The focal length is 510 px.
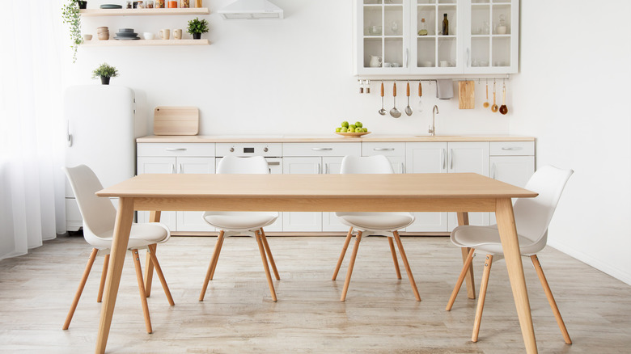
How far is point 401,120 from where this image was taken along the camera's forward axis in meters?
5.16

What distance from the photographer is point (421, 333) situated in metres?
2.47

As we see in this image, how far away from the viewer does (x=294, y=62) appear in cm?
512

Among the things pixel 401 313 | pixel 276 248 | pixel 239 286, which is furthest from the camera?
pixel 276 248

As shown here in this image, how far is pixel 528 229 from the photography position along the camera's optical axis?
8.66 ft

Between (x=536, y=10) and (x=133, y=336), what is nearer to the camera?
(x=133, y=336)

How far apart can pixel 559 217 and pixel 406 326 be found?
2.23 meters

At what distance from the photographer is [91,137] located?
179 inches

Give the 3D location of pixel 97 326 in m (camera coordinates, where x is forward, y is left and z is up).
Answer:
(2.56, 1.09, -0.75)

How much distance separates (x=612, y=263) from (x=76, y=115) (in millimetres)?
4393

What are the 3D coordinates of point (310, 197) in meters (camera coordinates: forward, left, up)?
(2.27, 0.02, -0.09)

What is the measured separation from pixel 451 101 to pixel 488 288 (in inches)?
98.3

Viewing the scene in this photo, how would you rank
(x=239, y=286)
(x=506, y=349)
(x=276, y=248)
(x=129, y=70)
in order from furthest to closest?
(x=129, y=70) → (x=276, y=248) → (x=239, y=286) → (x=506, y=349)

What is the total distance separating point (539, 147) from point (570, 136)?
515mm

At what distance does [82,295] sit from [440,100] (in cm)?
369

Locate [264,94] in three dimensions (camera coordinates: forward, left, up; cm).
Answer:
(515, 51, 83)

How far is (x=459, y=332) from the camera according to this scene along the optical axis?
248 centimetres

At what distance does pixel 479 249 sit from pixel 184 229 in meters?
2.92

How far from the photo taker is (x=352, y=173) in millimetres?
3396

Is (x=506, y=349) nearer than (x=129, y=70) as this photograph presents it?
Yes

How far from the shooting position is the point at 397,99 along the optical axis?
5.14m

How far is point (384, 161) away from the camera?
11.3 ft

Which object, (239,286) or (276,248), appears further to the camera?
(276,248)
